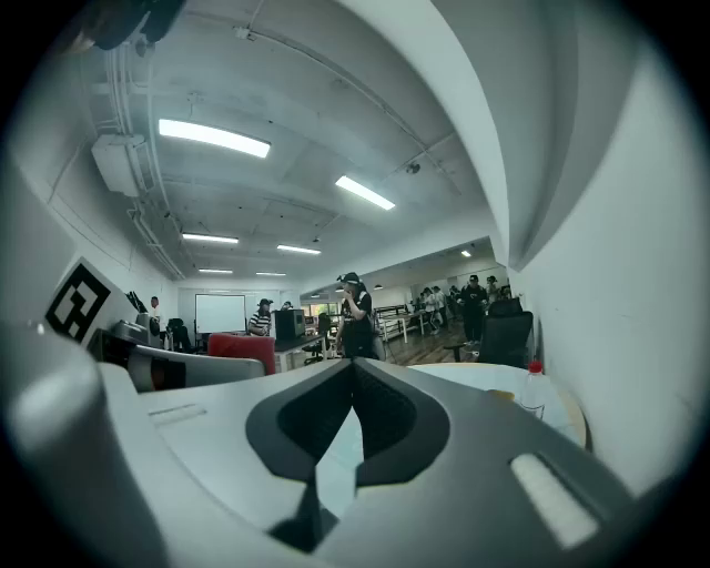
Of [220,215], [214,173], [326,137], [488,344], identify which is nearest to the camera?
[488,344]

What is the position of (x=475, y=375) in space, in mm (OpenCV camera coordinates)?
(603, 478, 673)

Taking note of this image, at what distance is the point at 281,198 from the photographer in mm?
3075

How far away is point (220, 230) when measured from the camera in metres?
4.182

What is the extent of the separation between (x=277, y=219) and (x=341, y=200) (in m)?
1.988

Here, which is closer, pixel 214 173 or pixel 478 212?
pixel 214 173

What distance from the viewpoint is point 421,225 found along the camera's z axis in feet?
12.341

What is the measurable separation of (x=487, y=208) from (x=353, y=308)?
10.558 ft

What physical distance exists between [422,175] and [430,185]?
1.270ft

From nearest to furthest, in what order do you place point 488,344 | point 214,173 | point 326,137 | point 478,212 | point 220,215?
point 488,344
point 326,137
point 214,173
point 478,212
point 220,215

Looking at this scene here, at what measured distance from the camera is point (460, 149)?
183.9cm

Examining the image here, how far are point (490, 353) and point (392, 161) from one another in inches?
110.05

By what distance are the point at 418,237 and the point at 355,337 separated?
9.724 feet

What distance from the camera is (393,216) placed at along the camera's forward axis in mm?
4061

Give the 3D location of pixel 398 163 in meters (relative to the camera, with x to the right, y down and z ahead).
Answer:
(0.677, -1.829, 2.271)

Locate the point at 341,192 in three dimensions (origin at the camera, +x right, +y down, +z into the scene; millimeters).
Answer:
(-287, -1772, 3139)

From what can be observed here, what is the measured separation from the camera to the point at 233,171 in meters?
2.137

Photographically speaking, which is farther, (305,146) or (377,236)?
(377,236)

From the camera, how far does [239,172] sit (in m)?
2.202

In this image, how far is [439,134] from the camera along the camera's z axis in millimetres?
1659

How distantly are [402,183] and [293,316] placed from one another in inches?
117.13

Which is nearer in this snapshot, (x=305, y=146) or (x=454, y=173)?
(x=305, y=146)

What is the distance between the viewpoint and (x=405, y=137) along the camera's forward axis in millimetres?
1774
